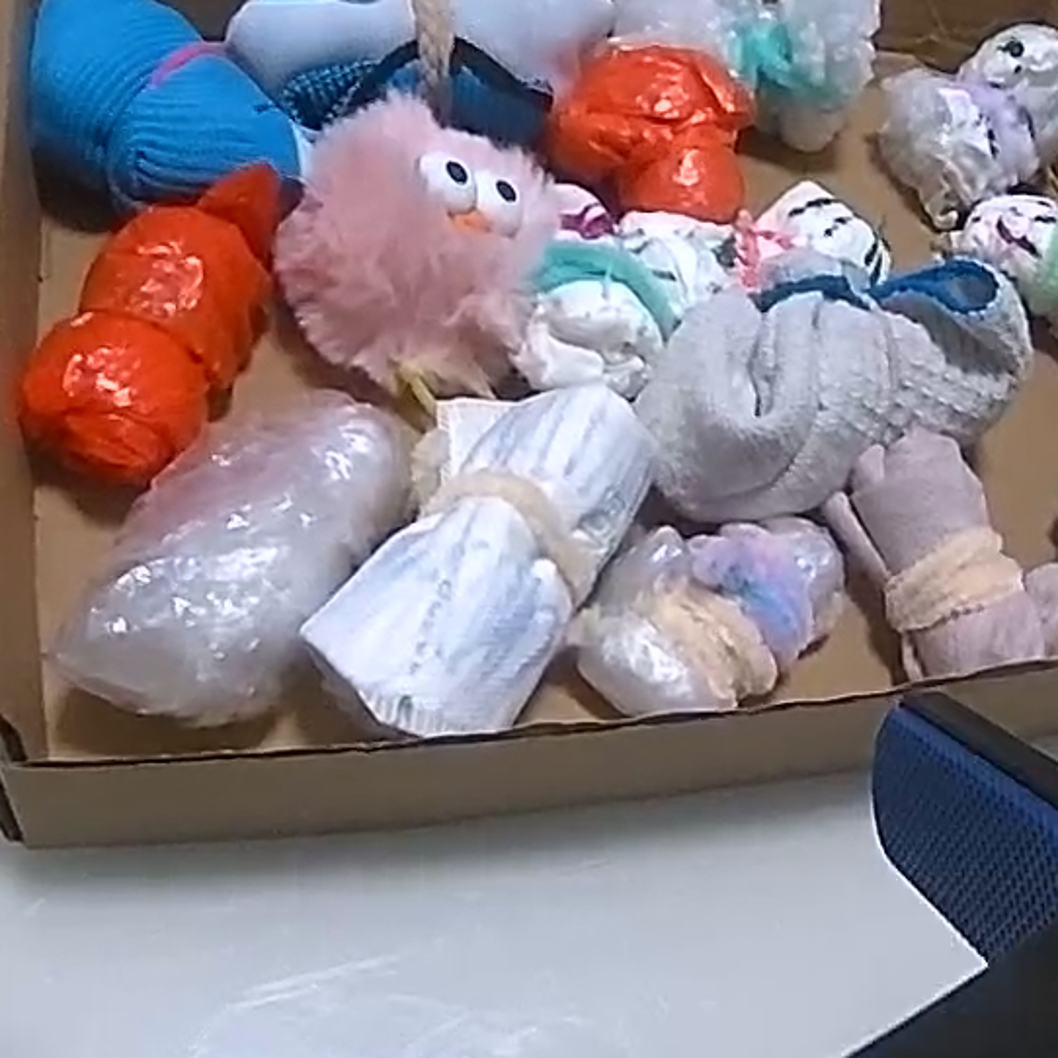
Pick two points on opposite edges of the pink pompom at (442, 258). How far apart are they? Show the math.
Physical size ~ 5.3 cm
Endpoints: (301, 203), (530, 293)
Size in pixels = sqrt((530 - 301)**2 + (293 - 203)**2) = 246 px
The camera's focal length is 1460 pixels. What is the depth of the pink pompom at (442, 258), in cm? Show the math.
Depth = focal length * physical size / size in pixels = 1460 * 5.3 / 246 = 31.5 cm
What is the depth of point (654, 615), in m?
0.282
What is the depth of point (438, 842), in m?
0.272
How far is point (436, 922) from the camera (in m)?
0.261
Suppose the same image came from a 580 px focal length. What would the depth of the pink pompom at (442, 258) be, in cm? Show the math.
Depth = focal length * physical size / size in pixels = 580 * 5.3 / 246 = 12.5 cm
